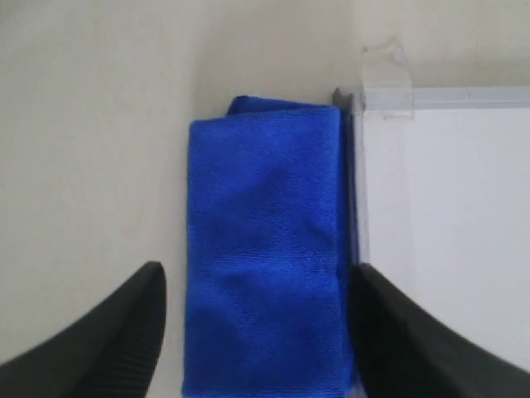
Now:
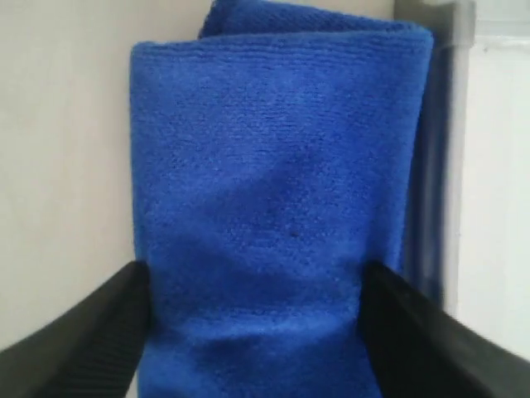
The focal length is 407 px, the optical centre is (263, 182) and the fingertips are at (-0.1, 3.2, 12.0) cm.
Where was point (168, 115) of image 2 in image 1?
[209, 154]
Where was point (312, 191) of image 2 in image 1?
[283, 189]
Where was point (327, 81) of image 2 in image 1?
[289, 133]
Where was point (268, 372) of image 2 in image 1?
[260, 293]
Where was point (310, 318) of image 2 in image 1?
[283, 261]
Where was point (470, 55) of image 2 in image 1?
[365, 119]
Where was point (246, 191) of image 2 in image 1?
[248, 191]
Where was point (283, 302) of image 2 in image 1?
[267, 249]
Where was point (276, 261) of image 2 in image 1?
[263, 227]
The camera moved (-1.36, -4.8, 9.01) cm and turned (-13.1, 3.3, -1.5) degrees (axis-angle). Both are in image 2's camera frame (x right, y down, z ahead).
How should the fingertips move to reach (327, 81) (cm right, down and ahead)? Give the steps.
In image 1: (289, 133)
Lens distortion: small
Corrected for the turn = (289, 133) rotated by (13.1, -3.3, 1.5) degrees = (269, 35)
Parallax in x = 269 − 327 = -58 px
Pixels from centre = 269 − 263 = 6 px
Depth = (focal length × move right − pixels from centre × move ahead) / parallax = (407 × (-1.36) − 6 × 9.01) / (-58) = (-553.52 − 54.06) / (-58) = -607.58 / (-58) = 10.5 cm
Right of the camera = (x − centre x) × depth / focal length = (327 − 263) × 10.5 / 407 = 1.7 cm
Down from the camera = (y − centre y) × depth / focal length = (81 − 182) × 10.5 / 407 = -2.6 cm
From the fingertips = (right, down, depth) − fingertips = (1.7, -2.6, 10.5) − (-0.1, 3.2, 12.0) = (1.8, -5.8, -1.5) cm
Would the fingertips close on that exact spot? no
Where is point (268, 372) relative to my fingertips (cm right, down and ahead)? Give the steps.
In image 1: (260, 293)
Lens distortion: small
Corrected for the turn = (260, 293) rotated by (13.1, -3.3, 1.5) degrees = (235, 197)
Parallax in y = 197 − 372 = -175 px
Pixels from centre = 197 − 182 = 15 px
Depth = (focal length × move down − pixels from centre × move ahead) / parallax = (407 × (-4.8) − 15 × 9.01) / (-175) = (-1953.6 − 135.15) / (-175) = -2088.75 / (-175) = 11.9 cm
Right of the camera = (x − centre x) × depth / focal length = (268 − 263) × 11.9 / 407 = 0.1 cm
Down from the camera = (y − centre y) × depth / focal length = (372 − 182) × 11.9 / 407 = 5.6 cm
From the fingertips = (right, down, depth) − fingertips = (0.1, 5.6, 11.9) − (-0.1, 3.2, 12.0) = (0.2, 2.4, -0.1) cm
Would the fingertips close on that exact spot? no
